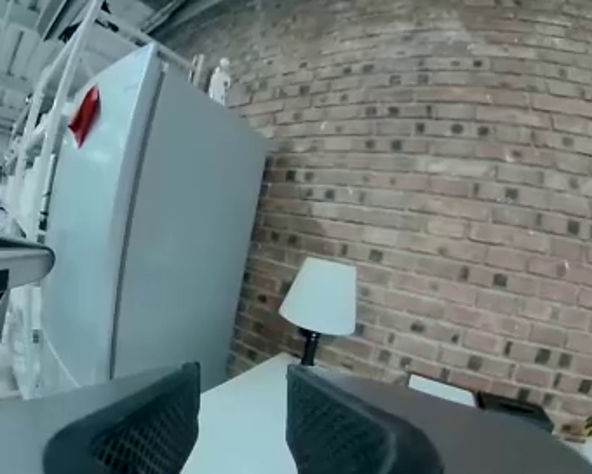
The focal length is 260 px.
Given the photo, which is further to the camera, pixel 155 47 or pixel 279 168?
pixel 279 168

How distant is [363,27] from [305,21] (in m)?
0.28

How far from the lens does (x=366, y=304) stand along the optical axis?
799 mm

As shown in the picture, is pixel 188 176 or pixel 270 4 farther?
pixel 270 4

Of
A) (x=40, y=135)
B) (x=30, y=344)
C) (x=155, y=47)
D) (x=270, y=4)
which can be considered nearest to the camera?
(x=155, y=47)

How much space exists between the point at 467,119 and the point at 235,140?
0.70 meters

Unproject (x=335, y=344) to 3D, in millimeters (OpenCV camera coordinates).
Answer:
(133, 343, 825)

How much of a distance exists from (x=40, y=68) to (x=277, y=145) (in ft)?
12.96

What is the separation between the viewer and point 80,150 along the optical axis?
0.54m

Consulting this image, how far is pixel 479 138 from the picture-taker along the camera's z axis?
689mm

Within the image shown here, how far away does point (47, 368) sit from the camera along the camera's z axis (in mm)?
585

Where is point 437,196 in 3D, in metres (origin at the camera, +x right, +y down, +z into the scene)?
(0.412, -0.117, 0.737)

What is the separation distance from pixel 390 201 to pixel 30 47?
4.00m

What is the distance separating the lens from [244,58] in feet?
3.64

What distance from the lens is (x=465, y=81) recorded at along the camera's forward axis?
706mm

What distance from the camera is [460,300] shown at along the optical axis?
2.249 ft

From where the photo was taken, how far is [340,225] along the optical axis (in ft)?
2.82

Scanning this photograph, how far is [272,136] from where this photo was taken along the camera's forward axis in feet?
3.29

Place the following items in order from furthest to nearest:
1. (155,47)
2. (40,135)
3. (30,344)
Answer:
(40,135), (30,344), (155,47)

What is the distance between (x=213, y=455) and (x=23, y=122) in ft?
10.06

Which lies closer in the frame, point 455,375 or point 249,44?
point 455,375

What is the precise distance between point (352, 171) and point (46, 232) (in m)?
1.05

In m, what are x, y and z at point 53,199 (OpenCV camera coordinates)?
(-0.771, -0.128, 0.624)
